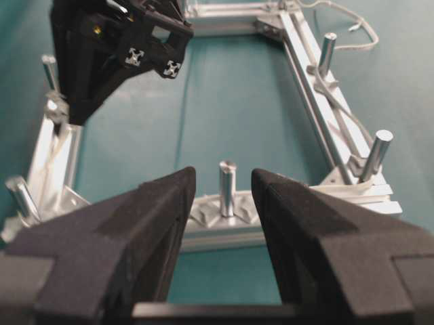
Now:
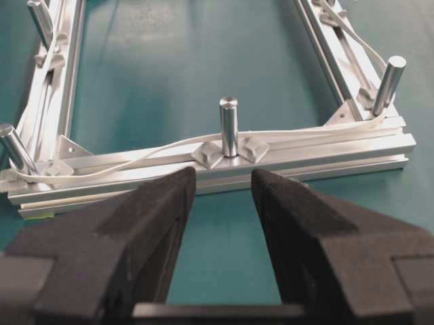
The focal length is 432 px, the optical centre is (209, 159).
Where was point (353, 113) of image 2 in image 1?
[343, 178]
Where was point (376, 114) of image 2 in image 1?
[364, 180]
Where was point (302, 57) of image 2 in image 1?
[297, 122]
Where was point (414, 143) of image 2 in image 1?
[400, 211]
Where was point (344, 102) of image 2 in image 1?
[335, 167]
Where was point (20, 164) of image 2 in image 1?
[26, 214]
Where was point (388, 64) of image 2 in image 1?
[376, 137]
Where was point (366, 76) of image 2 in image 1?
[356, 145]
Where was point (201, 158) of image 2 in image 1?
[199, 216]
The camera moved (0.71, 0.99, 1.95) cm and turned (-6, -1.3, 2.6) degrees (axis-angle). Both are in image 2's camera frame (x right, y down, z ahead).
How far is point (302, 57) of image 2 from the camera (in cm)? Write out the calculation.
Same point in image 1: (297, 122)
Lens distortion: small
With the camera's turn undone = (297, 122) rotated by (6, 1.3, -2.6) degrees = (306, 71)
Parallax in y = 71 - 57 = 14 px
Pixels from centre = 71 - 159 = -88 px
Depth = (focal length × move down - pixels from centre × move ahead) / parallax = (432 × 0.99 - (-88) × 1.95) / 14 = (427.68 - (-171.6)) / 14 = 599.28 / 14 = 42.8 cm
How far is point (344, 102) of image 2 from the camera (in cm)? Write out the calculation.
Same point in image 1: (335, 167)
Lens distortion: small
With the camera's turn undone = (335, 167) rotated by (6, 1.3, -2.6) degrees = (345, 116)
Parallax in y = 116 - 102 = 14 px
Pixels from centre = 116 - 159 = -43 px
Depth = (focal length × move down - pixels from centre × move ahead) / parallax = (432 × 0.99 - (-43) × 1.95) / 14 = (427.68 - (-83.85)) / 14 = 511.53 / 14 = 36.5 cm
